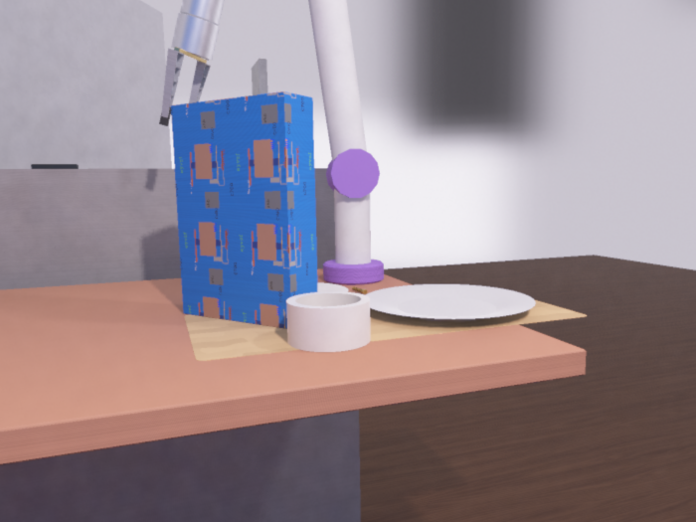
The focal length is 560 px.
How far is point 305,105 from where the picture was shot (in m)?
0.702

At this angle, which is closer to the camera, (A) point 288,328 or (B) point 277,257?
(A) point 288,328

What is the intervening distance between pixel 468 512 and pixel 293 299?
1.064 m

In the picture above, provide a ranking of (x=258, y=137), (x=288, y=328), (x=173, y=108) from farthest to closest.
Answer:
(x=173, y=108)
(x=258, y=137)
(x=288, y=328)

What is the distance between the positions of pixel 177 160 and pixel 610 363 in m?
2.420

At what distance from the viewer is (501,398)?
2.206 m

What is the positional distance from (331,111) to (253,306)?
1.410ft

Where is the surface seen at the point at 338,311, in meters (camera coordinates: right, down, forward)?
(-0.010, 0.054, 0.601)

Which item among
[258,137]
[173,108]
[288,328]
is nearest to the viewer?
[288,328]

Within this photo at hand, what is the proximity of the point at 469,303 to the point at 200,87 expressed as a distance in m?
0.629

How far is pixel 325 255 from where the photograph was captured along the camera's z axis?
1.297 m

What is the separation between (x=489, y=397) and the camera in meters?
2.219

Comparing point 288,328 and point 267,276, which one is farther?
point 267,276

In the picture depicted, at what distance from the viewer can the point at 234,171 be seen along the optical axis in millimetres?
721

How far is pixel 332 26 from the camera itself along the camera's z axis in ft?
3.186

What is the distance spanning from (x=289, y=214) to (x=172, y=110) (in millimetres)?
234

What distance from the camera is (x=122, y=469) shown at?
1.210 meters

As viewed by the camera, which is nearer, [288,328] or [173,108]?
[288,328]

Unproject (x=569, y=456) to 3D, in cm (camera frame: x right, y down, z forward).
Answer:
(68.3, 60.5, 172.0)

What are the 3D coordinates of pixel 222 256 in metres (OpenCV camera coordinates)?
(-0.167, -0.006, 0.750)

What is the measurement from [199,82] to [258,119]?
398 millimetres

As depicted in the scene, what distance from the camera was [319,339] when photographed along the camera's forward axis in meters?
0.605

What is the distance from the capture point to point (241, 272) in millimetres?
736
